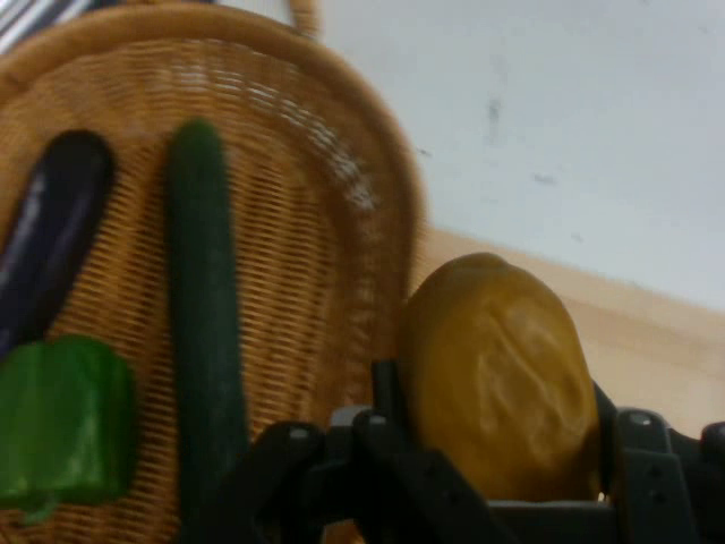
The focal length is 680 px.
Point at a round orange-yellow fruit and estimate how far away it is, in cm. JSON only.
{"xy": [499, 375], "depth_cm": 14.5}
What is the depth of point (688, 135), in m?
0.484
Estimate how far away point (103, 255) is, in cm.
40.4
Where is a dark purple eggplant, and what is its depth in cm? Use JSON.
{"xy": [51, 232], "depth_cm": 38.1}
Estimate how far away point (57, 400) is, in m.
0.319
